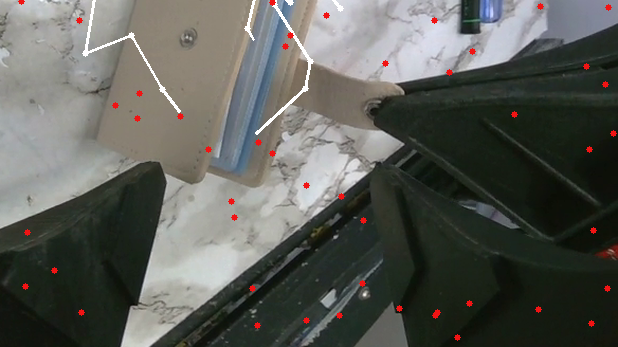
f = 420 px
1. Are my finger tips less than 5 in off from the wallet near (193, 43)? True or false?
True.
